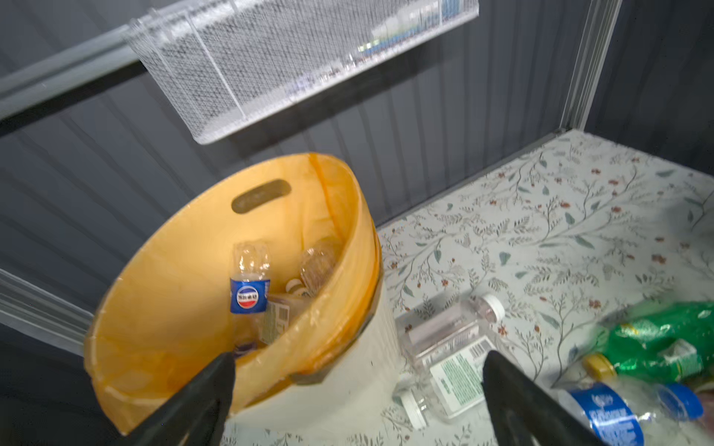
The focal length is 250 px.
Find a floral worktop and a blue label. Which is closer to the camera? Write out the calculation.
Floral worktop: pixel (541, 216), depth ≈ 49.8 cm
Blue label: pixel (249, 285), depth ≈ 33.4 cm
Depths: 33.4 < 49.8
Answer: blue label
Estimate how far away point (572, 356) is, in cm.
34.1
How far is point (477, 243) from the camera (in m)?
0.501
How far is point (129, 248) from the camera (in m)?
0.455
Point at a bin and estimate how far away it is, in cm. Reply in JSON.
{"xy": [154, 309], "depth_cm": 27.3}
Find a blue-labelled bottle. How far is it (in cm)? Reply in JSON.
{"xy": [606, 413], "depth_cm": 25.5}
